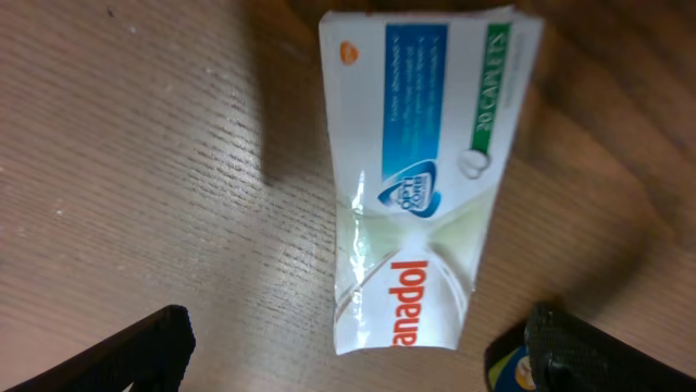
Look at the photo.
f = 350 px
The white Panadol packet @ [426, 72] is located 6.7 cm from the end effector's fingertips.
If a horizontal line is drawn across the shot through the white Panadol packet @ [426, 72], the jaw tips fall below it.
